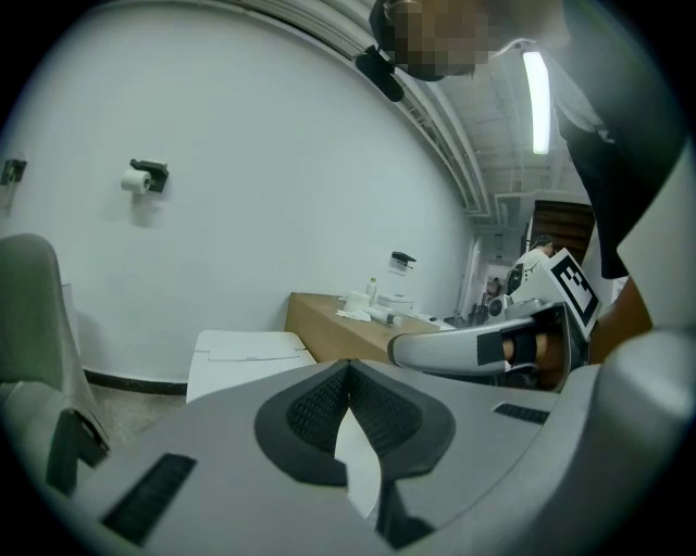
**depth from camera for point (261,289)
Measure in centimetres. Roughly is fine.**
79 cm

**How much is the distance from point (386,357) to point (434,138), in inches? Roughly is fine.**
92 in

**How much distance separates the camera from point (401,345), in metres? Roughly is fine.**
0.11 m

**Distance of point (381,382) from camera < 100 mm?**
yes

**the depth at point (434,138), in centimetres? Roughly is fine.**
144 cm

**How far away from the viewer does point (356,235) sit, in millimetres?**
1114 mm

